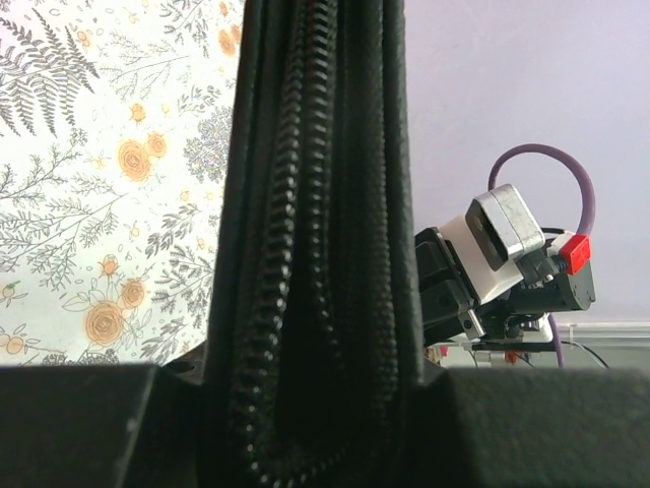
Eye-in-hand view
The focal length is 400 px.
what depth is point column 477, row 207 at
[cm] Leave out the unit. 23.2
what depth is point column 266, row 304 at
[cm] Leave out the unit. 6.4
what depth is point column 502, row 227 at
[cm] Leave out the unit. 22.1
